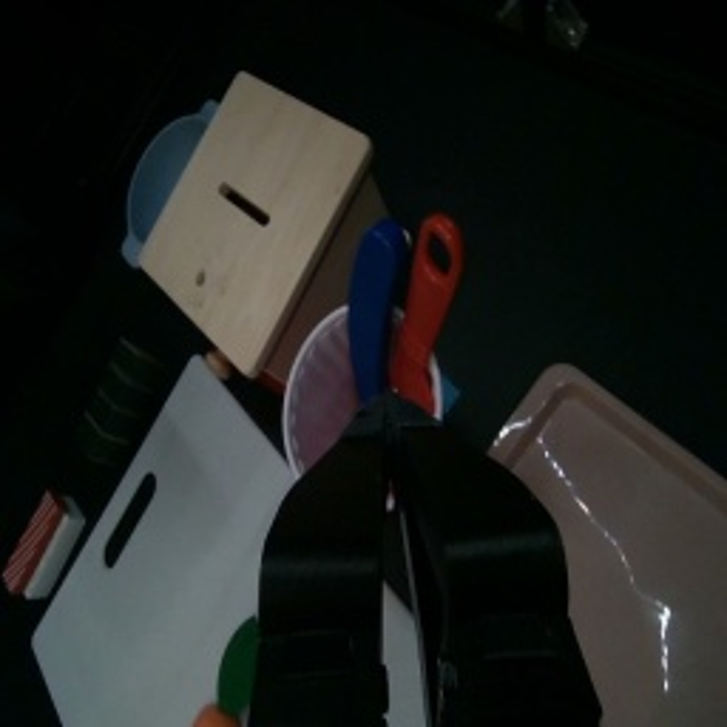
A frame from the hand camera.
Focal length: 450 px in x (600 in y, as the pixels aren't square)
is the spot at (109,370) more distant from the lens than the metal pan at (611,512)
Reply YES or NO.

YES

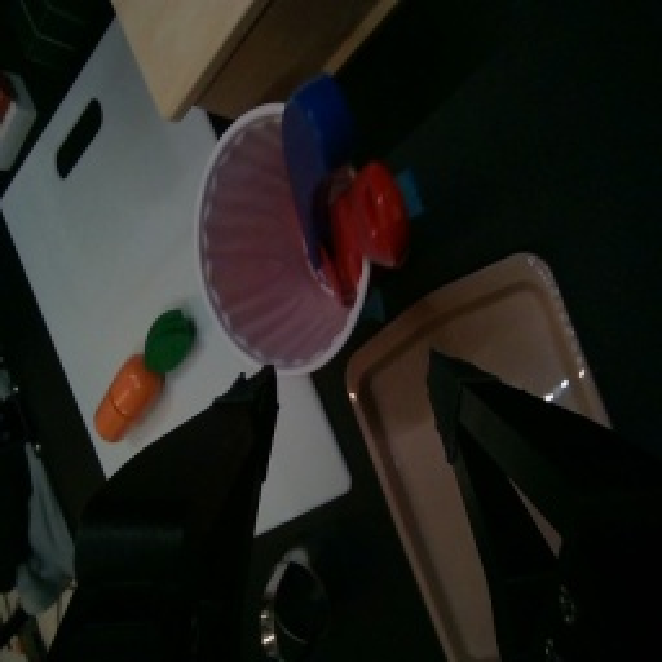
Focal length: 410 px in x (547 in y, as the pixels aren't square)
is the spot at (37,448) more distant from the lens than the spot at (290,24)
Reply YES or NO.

YES

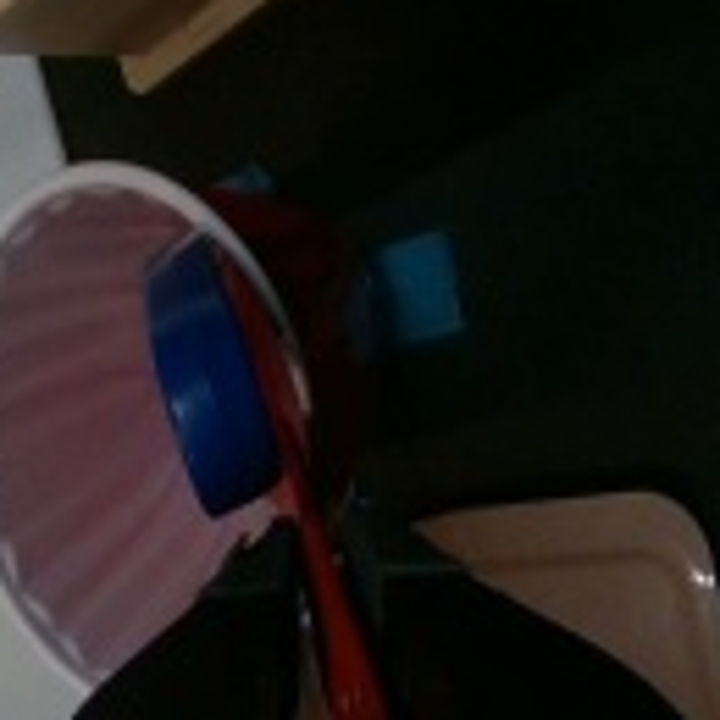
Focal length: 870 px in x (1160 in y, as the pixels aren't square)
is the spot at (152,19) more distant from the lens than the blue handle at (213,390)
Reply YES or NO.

YES

